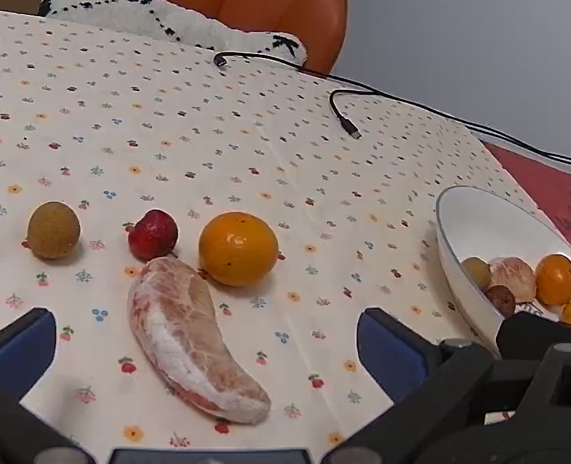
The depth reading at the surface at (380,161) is four hundred seventy-eight millimetres.
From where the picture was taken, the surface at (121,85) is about three hundred eighty-five millimetres away.
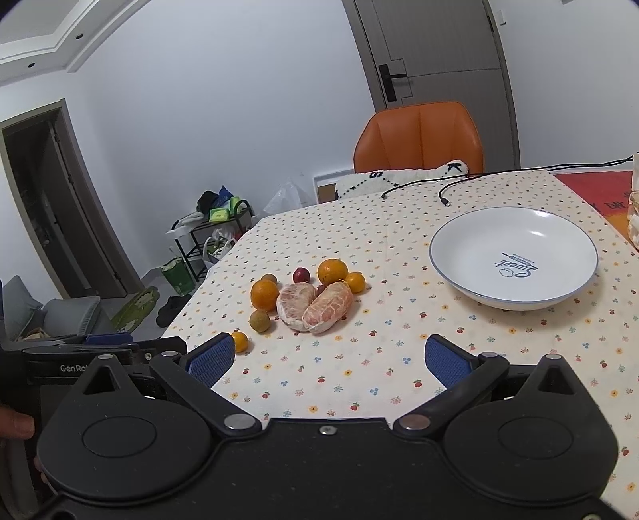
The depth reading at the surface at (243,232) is two thousand forty-one millimetres.
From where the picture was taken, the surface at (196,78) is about one thousand six hundred thirty-two millimetres away.
